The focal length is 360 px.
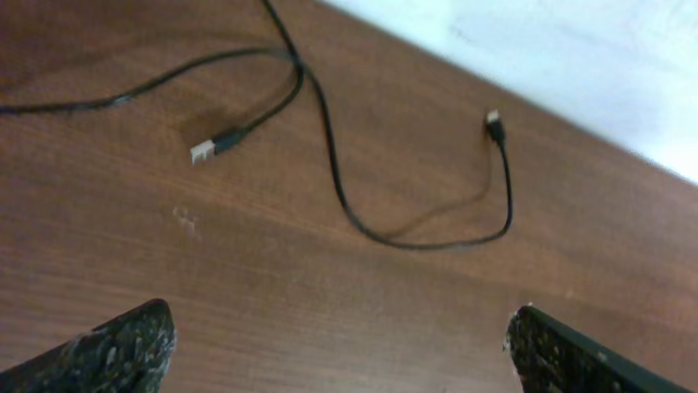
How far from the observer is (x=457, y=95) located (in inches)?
10.67

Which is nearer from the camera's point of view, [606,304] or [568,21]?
[568,21]

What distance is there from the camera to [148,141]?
7.68 inches

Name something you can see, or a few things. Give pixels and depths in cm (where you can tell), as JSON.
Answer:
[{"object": "curved strand", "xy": [349, 207]}, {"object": "small plug", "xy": [495, 123], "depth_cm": 27.5}, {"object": "silver plug", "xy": [204, 150], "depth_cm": 20.1}]

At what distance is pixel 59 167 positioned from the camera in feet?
0.589

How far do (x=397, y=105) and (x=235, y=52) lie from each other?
0.369 feet

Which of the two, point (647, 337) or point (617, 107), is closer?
point (617, 107)

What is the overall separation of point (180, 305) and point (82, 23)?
0.162 metres

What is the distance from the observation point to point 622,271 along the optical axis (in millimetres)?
316

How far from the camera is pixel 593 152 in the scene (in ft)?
1.042

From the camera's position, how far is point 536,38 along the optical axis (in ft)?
0.750

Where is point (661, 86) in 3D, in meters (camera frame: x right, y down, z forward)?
(0.217, -0.077, 0.244)

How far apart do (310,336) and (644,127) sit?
31.8 centimetres

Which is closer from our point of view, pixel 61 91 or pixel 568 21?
pixel 61 91

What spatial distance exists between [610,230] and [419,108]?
0.215 metres

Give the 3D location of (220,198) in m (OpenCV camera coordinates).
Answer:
(-0.075, 0.000, 0.205)

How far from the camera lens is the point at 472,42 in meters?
0.245

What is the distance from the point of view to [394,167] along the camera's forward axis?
246 millimetres
